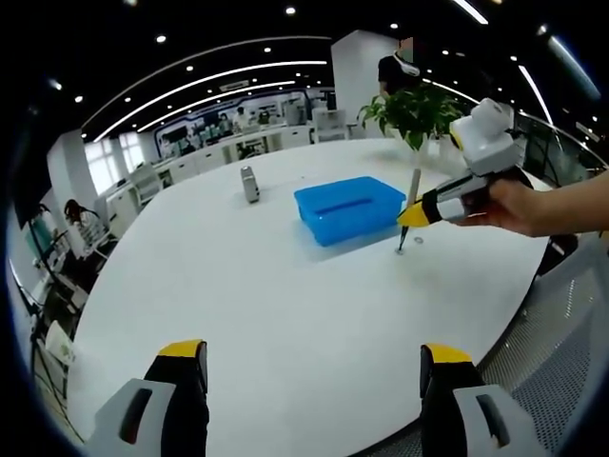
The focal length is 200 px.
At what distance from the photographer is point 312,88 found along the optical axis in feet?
14.528

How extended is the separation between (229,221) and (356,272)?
0.298 meters

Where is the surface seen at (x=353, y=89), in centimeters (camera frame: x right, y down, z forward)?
(61.9, -256.3, 246.7)

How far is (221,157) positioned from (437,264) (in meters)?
2.651

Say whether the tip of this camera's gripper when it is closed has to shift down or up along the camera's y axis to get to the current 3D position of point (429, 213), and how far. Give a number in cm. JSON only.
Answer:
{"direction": "up", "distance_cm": 9.8}

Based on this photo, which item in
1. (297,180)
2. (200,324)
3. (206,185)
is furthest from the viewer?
(206,185)

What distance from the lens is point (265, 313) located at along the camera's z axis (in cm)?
22.0

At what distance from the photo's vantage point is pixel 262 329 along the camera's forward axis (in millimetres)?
203

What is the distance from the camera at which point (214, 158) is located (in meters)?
2.157

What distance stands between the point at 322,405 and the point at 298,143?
9.085ft

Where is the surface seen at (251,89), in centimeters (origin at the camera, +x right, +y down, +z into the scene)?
(-173.5, -431.6, 401.2)

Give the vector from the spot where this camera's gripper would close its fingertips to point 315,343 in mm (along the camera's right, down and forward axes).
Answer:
(-3, 38, 71)

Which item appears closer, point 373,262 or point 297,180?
point 373,262

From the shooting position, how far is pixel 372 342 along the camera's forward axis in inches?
7.07

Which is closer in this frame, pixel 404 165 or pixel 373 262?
pixel 373 262

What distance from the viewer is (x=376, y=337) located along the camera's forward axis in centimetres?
18.3

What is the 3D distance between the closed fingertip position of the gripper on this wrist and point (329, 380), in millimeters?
74

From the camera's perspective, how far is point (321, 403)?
137 millimetres

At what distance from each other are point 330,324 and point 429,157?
86.9 centimetres

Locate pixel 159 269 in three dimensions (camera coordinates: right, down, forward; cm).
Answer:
(-30.2, 4.4, 30.1)

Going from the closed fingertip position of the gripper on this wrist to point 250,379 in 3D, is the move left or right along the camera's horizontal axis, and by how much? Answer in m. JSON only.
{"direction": "left", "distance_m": 0.066}

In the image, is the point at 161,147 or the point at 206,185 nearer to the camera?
the point at 206,185

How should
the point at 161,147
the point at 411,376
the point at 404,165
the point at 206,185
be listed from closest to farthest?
the point at 411,376 < the point at 404,165 < the point at 206,185 < the point at 161,147

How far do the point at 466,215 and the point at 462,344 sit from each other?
0.461 ft

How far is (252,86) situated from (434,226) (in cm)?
599.5

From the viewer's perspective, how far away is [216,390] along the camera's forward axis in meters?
0.144

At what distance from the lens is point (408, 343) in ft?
0.561
